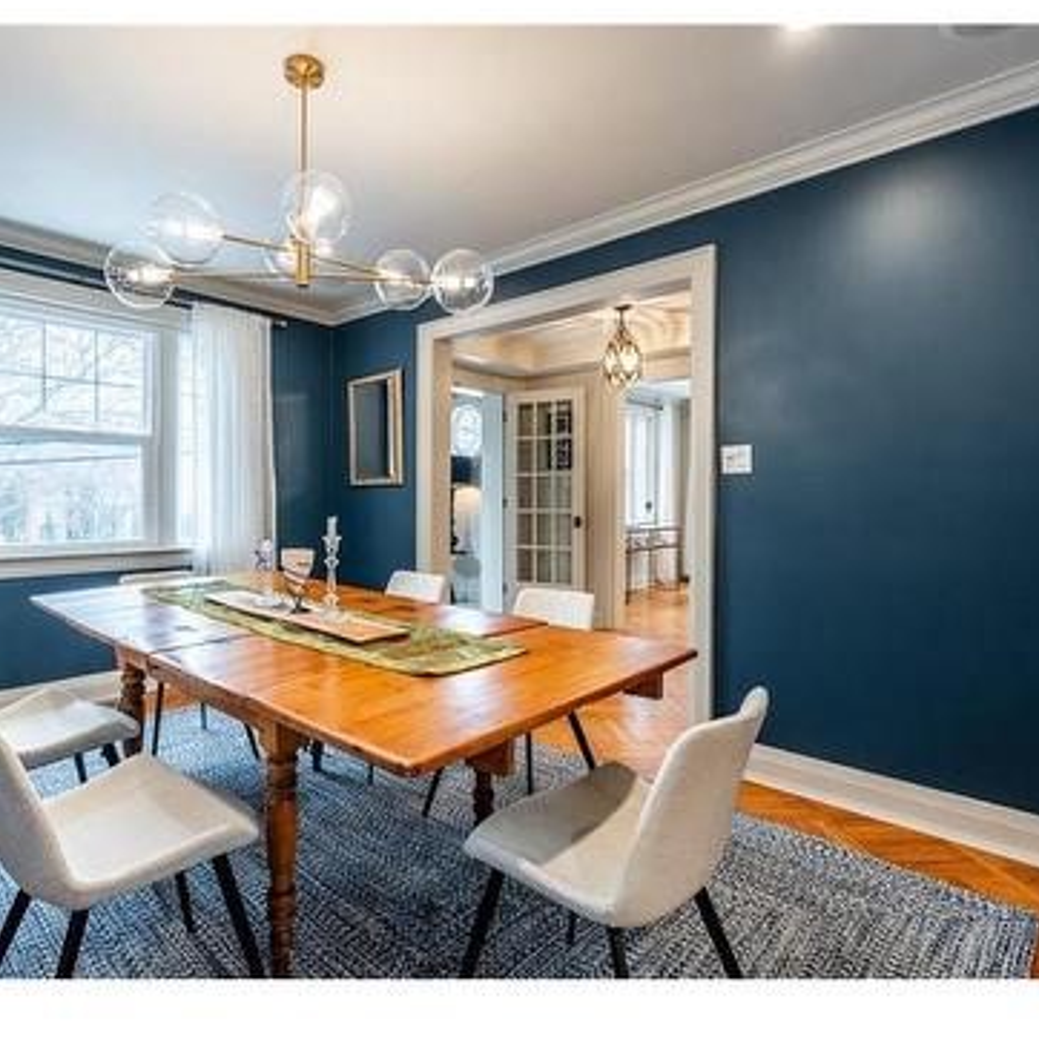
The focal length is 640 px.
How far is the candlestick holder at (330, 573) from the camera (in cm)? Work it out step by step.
Edges: (332, 523), (331, 611)
True size ≈ 28.6 cm
Size in the image = √((332 − 331)² + (611 − 523)²) = 88 px
Distance = focal length × true size ÷ size in the image = 640 × 28.6 ÷ 88 = 208.0 cm
